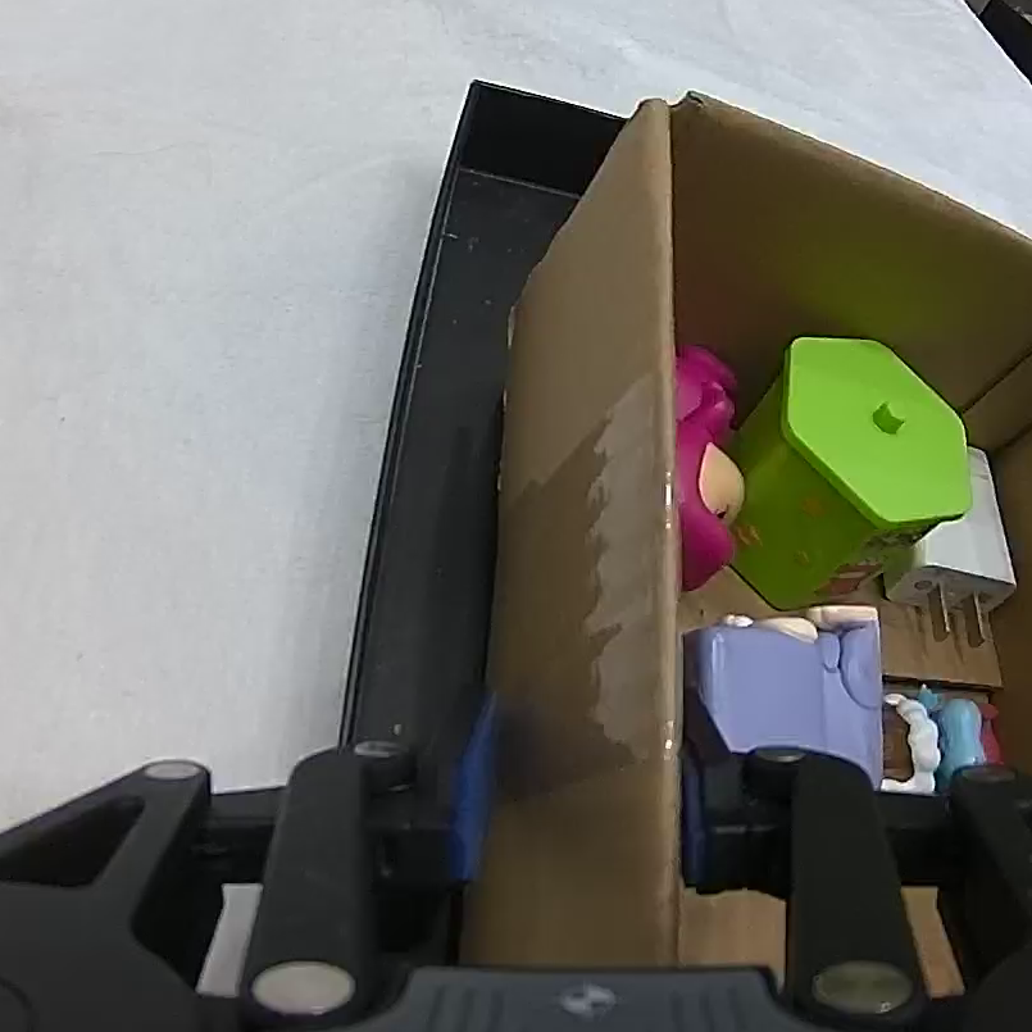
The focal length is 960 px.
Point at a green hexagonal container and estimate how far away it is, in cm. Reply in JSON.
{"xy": [851, 462], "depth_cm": 20.4}
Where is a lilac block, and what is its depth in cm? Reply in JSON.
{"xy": [787, 686], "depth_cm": 17.8}
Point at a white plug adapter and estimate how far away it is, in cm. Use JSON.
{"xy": [960, 558], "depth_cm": 24.0}
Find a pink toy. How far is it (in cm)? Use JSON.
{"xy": [704, 474], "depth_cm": 20.4}
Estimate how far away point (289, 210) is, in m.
0.26
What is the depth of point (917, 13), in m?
0.47
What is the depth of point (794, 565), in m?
0.22
